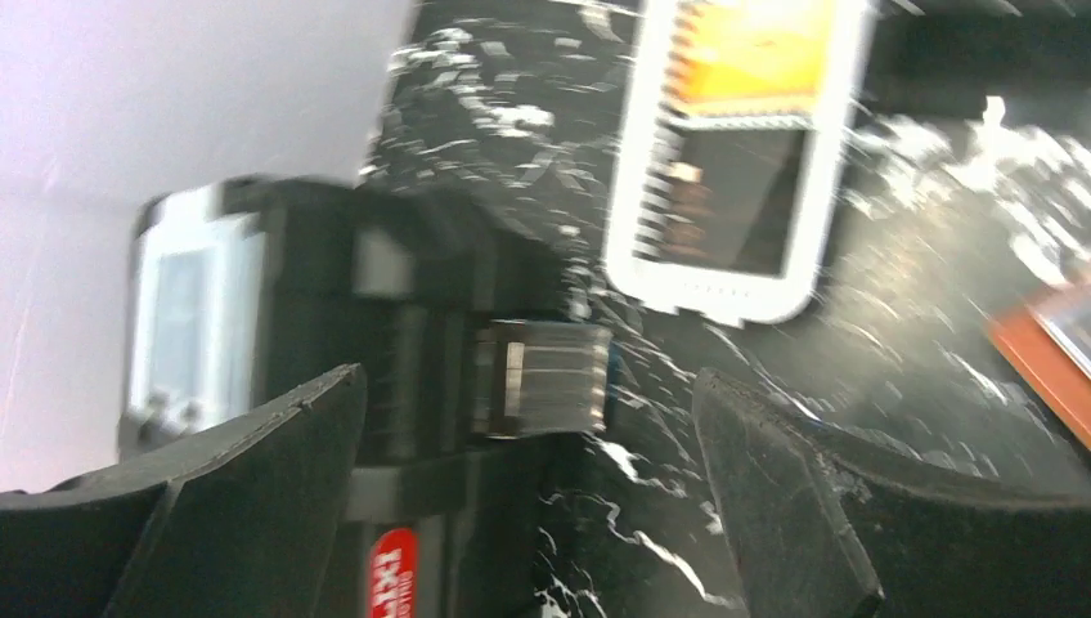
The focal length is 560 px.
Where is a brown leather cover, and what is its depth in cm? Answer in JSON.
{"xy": [1058, 380], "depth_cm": 21.2}
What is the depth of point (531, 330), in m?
0.31
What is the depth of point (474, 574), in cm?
29.0
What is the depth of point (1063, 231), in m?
0.24
